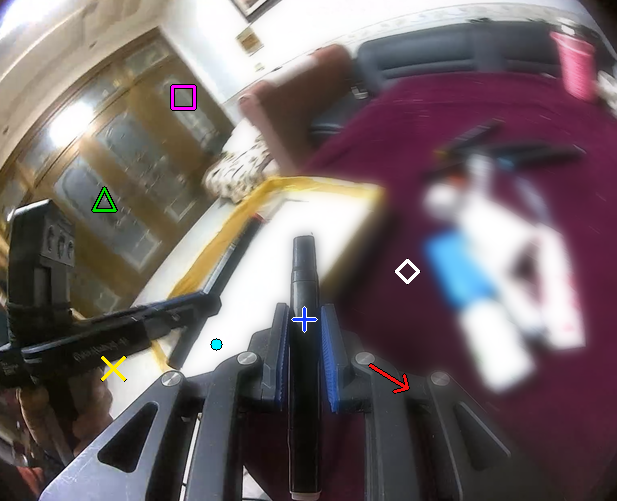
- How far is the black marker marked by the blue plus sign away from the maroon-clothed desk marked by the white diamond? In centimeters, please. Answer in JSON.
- {"estimate_cm": 13.5}
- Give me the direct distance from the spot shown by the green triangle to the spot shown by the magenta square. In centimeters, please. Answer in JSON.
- {"estimate_cm": 155.8}
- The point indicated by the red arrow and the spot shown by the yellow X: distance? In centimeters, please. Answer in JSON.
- {"estimate_cm": 298.9}
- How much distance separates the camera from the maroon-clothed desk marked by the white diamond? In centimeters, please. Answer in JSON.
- {"estimate_cm": 21.3}
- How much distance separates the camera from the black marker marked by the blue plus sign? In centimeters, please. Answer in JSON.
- {"estimate_cm": 11.5}
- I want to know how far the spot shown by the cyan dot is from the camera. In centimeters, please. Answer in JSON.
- {"estimate_cm": 25.5}
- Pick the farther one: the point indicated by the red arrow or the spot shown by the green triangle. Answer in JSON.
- {"estimate": "spot shown by the green triangle"}
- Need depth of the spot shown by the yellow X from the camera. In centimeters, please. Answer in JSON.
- {"estimate_cm": 180.9}
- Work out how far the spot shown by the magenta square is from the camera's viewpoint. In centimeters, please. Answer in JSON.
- {"estimate_cm": 235.9}
